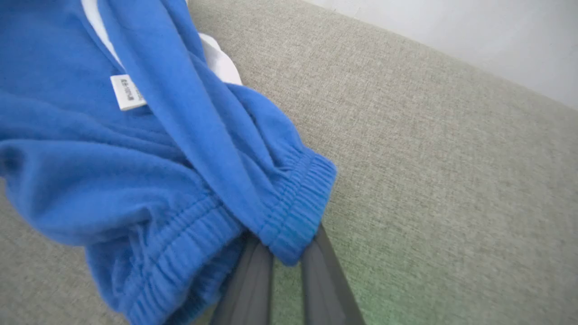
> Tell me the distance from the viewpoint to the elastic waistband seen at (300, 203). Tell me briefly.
7.9 cm from the camera.
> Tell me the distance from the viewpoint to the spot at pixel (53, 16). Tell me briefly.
14.2 cm from the camera.
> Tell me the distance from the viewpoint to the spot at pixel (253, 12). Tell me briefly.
19.2 cm from the camera.
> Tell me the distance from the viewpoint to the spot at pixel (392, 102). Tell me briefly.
15.3 cm from the camera.
